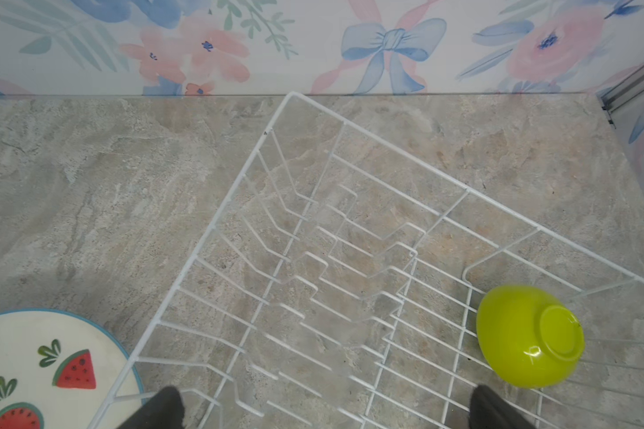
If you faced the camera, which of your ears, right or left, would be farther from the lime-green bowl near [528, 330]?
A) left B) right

B

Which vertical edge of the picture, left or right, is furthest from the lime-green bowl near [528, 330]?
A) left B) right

A

